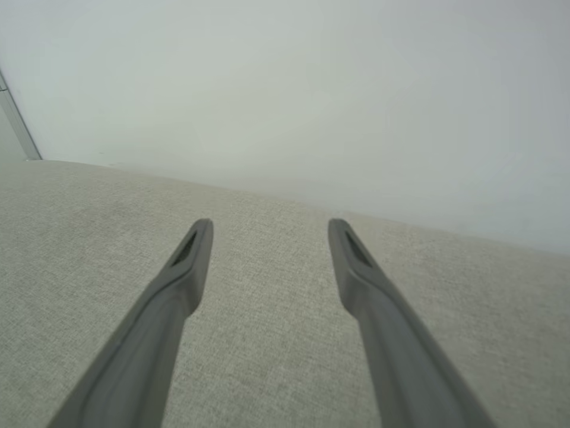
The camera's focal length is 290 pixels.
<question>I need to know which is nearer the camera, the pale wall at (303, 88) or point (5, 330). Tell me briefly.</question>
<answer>I'd say point (5, 330).</answer>
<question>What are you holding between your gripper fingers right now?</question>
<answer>Nothing; the gripper is open and the space between the fingers is empty.</answer>
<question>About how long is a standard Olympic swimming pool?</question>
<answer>50 metres</answer>
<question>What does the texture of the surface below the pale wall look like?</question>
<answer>Finely speckled and grainy</answer>
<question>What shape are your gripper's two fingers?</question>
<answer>They are long and narrow, tapering to rounded tips.</answer>
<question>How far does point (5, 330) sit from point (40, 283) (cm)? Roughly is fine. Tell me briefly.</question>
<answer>Somewhere around 4 centimeters.</answer>
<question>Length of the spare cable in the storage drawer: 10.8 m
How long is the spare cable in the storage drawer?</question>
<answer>The spare cable is 10.8 m long.</answer>
